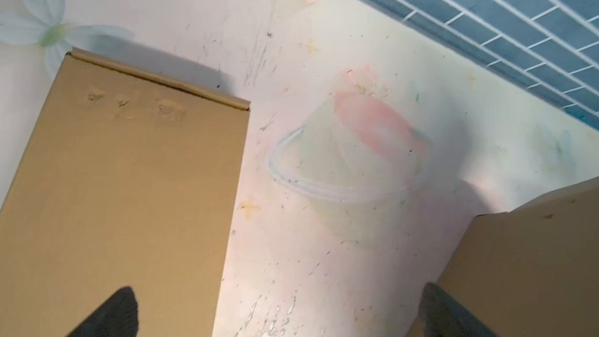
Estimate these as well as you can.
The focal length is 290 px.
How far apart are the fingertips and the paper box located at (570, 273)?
30.9cm

